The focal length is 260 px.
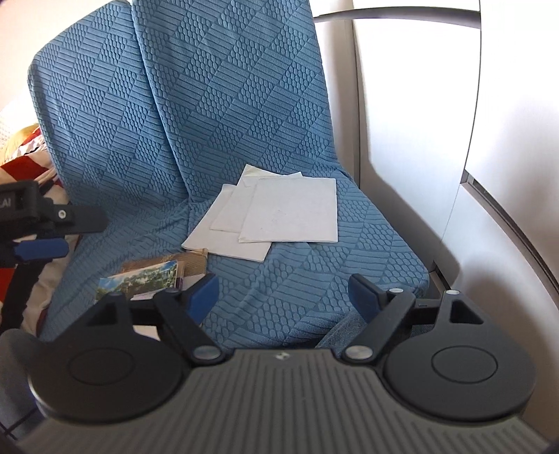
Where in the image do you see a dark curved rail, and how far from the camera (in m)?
(419, 14), 0.252 m

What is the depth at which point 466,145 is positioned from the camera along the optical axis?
0.283 m

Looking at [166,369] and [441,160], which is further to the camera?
[441,160]

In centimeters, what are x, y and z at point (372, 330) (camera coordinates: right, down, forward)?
(2.4, 3.1, 6.5)

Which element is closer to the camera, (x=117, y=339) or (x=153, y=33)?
(x=117, y=339)

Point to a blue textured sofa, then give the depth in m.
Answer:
(244, 104), 0.479 m

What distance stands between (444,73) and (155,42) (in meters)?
0.485

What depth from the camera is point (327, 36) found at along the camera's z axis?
1.603 feet

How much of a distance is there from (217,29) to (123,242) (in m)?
0.470

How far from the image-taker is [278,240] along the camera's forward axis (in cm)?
41.2

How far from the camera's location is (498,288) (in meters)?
0.263

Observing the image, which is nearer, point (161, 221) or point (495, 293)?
point (495, 293)

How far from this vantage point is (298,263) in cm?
37.1

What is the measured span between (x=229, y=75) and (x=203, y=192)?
0.834 ft

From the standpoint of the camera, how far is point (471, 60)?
0.702ft

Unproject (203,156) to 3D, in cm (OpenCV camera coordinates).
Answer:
(-16.8, -12.9, 51.4)

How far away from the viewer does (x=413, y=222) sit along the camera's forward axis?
1.595 feet

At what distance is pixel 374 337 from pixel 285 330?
0.253 meters

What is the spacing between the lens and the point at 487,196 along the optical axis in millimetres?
270
